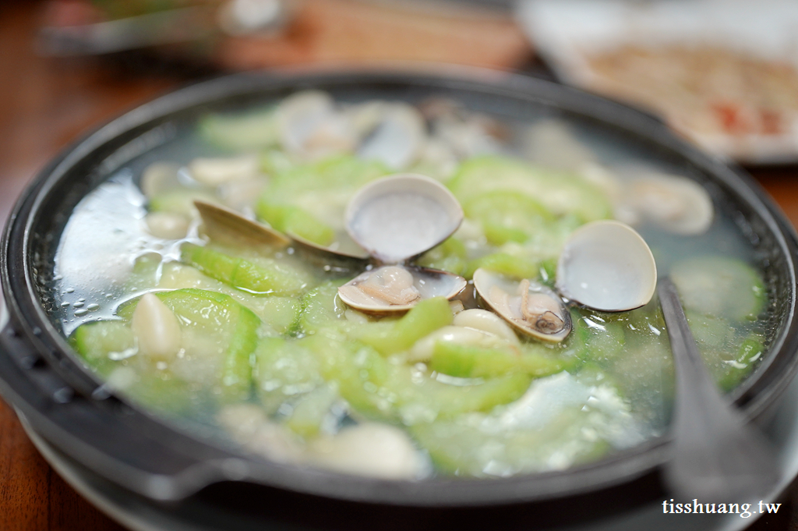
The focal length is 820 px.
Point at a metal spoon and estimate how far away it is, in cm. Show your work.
Pixel: (710, 426)
Endpoints: (659, 283), (736, 501)
Apparent size = sqrt((736 - 659)**2 + (501 - 283)**2) = 231 px
Physical size ~ 7.5 cm
Distance from the camera = focal length * physical size / apparent size = 820 * 7.5 / 231 = 26.6 cm
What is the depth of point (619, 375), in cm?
32.2
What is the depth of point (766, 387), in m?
0.29
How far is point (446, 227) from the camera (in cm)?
36.4
